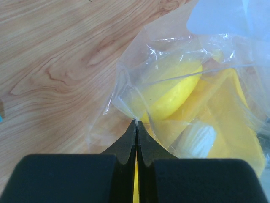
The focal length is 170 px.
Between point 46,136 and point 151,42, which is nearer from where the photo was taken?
point 46,136

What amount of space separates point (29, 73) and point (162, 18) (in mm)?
189

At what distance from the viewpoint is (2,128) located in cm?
16.4

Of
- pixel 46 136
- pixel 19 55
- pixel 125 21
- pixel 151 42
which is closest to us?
pixel 19 55

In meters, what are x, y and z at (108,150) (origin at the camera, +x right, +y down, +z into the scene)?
(-0.015, 0.024, 0.082)

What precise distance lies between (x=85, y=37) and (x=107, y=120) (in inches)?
4.13

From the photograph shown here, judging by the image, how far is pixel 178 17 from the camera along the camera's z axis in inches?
10.05

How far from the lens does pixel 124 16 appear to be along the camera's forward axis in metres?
0.21

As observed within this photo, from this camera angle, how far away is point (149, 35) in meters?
0.24

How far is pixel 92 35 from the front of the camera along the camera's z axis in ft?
0.64

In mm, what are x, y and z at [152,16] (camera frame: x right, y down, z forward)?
(21, -121, 231)

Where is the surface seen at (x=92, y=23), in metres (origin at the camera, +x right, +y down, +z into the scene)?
(-0.053, -0.093, 0.193)

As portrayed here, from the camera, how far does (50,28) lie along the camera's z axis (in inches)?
6.80

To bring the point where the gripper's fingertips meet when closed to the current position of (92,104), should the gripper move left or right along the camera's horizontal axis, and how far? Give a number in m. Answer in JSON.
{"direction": "left", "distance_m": 0.055}

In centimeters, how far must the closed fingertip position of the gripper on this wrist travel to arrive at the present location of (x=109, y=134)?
8.5

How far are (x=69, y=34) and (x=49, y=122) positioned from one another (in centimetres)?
10.1

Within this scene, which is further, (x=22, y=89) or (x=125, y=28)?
(x=125, y=28)

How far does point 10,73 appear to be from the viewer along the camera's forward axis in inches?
6.35

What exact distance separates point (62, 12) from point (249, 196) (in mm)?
212

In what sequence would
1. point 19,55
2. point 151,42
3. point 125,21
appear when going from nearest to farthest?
point 19,55 < point 125,21 < point 151,42

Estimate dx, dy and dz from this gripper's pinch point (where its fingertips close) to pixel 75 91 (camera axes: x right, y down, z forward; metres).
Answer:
(-0.073, -0.034, 0.044)

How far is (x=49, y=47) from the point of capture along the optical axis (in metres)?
0.17

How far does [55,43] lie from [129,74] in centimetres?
9.6

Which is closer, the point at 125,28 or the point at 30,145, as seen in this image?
the point at 30,145

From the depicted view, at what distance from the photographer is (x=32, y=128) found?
17.7cm

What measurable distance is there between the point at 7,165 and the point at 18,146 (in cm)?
2.2

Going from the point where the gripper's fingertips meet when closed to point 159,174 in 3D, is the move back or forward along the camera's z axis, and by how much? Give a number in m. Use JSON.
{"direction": "back", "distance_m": 0.118}
